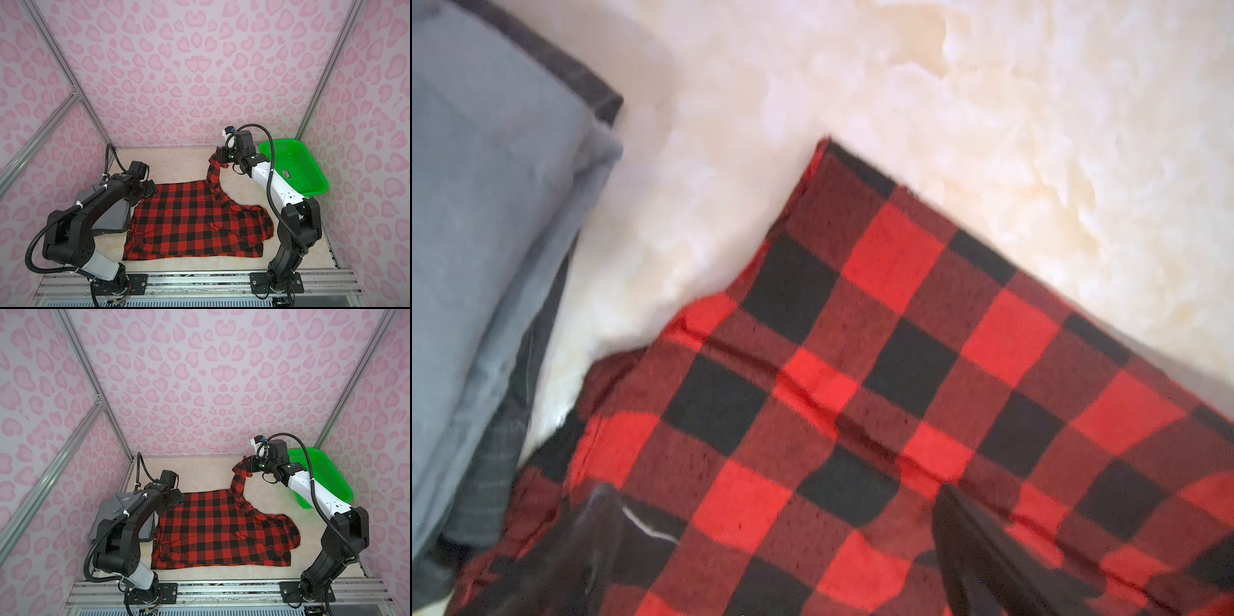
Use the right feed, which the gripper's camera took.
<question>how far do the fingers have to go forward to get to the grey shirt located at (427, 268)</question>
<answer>3.4 centimetres</answer>
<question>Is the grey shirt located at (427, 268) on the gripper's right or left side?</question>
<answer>left</answer>
